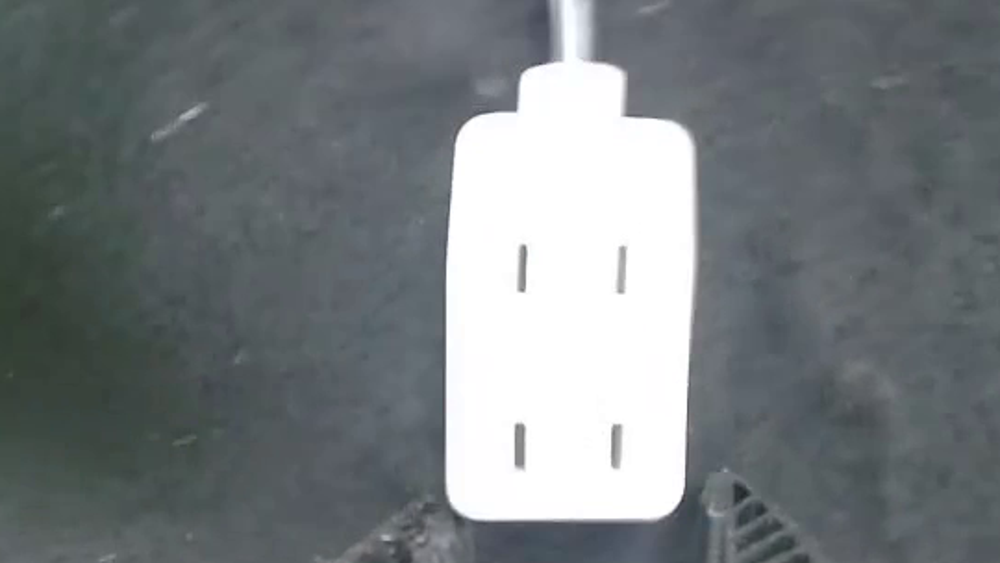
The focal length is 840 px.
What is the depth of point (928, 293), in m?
0.12
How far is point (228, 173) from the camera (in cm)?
11.6
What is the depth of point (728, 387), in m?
0.12
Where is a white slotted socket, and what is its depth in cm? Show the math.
Pixel: (573, 241)
Edge pixels: (571, 63), (571, 519)
Size in pixels = 519 - 63 = 456 px
Actual size ≈ 6.0 cm
Distance = focal length · actual size / size in pixels = 840 · 6.0 / 456 = 11.1 cm
